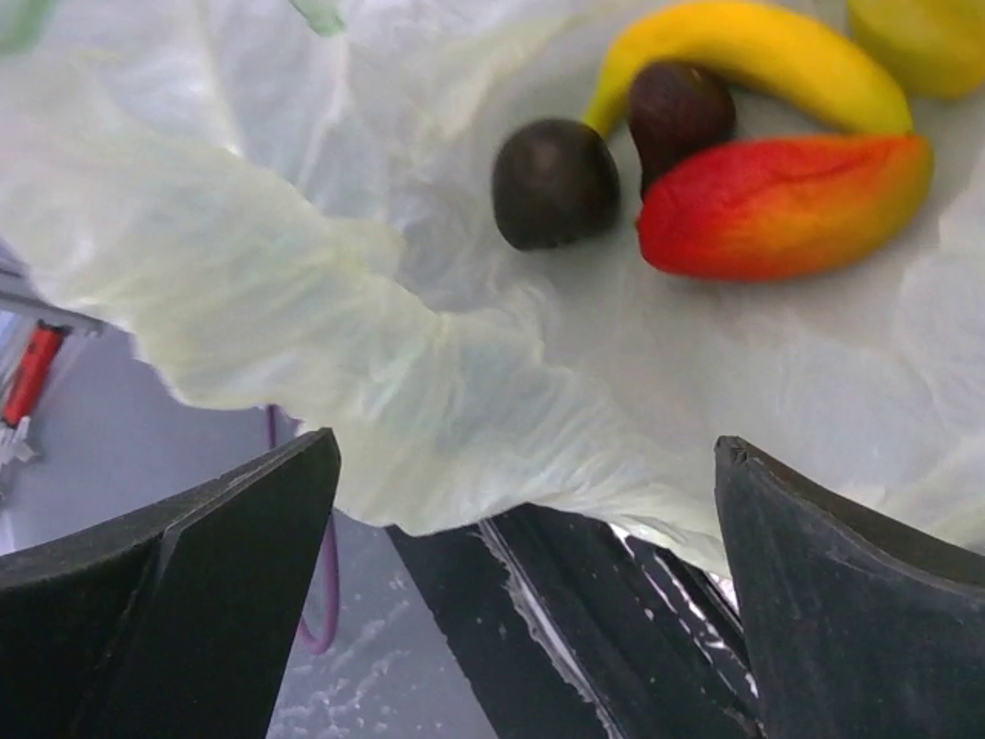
Q1. Which way should I slide the crop box to centre the yellow banana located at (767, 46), left or right? Answer in JSON.
A1. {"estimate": "right"}

Q2. If a plate must go to the right of both the yellow banana and the yellow fruit located at (944, 42) in the image, which one must it go beside, the yellow banana or the yellow fruit located at (944, 42)? Answer in JSON.
A2. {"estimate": "the yellow fruit"}

